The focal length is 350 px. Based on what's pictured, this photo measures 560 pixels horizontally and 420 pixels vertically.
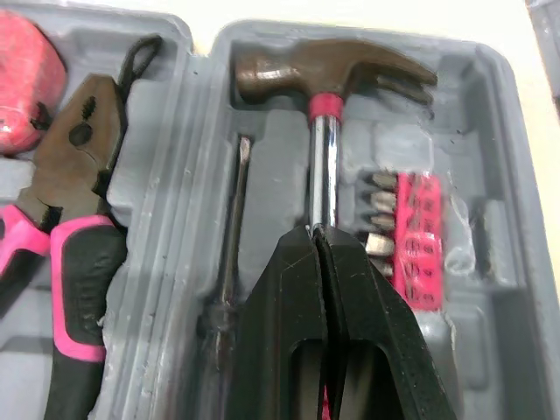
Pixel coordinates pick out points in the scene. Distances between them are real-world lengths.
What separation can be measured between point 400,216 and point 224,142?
66 millimetres

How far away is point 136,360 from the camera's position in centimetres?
9.4

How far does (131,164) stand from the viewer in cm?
11.7

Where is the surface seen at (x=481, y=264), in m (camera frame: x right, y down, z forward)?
(0.067, 0.018, 0.114)

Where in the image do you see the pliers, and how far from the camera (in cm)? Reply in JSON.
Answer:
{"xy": [70, 175], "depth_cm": 11.4}

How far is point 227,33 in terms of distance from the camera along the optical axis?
0.135 m

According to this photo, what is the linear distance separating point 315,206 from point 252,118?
0.143ft

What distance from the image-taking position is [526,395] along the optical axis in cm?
10.1

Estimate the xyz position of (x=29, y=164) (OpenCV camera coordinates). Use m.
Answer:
(-0.089, -0.016, 0.118)

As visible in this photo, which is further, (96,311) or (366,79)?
(366,79)

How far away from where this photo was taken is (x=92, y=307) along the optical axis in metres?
0.100

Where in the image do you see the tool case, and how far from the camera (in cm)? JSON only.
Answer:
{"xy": [490, 131], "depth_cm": 13.1}

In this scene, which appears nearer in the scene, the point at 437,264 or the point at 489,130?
the point at 437,264

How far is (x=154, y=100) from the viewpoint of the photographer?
0.126m

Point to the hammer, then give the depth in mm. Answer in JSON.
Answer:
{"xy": [324, 79], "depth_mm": 130}

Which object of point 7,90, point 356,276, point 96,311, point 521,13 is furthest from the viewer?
point 521,13

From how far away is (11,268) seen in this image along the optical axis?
0.103 meters

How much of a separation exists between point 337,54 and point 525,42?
4.15 inches

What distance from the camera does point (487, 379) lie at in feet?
0.348

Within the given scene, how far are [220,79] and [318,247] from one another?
78mm
